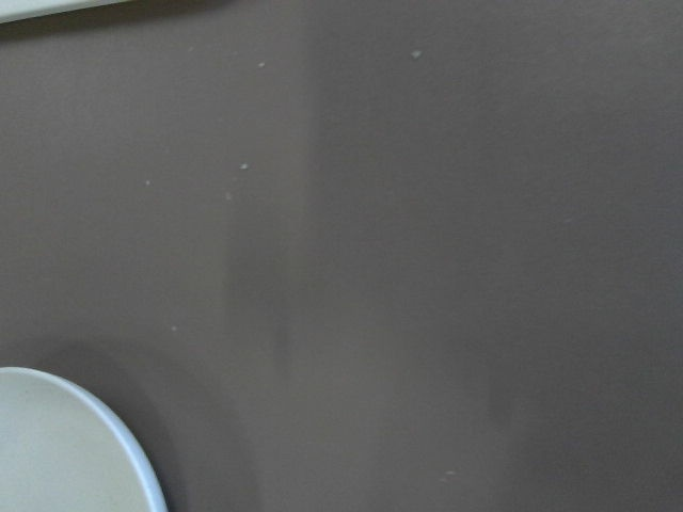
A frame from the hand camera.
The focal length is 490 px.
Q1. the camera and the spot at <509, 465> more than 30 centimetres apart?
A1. no

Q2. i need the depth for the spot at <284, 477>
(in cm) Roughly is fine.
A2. 23 centimetres

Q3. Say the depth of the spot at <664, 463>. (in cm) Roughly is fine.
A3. 18 centimetres

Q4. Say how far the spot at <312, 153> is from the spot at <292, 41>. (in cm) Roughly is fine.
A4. 6 centimetres

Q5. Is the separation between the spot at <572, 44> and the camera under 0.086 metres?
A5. no

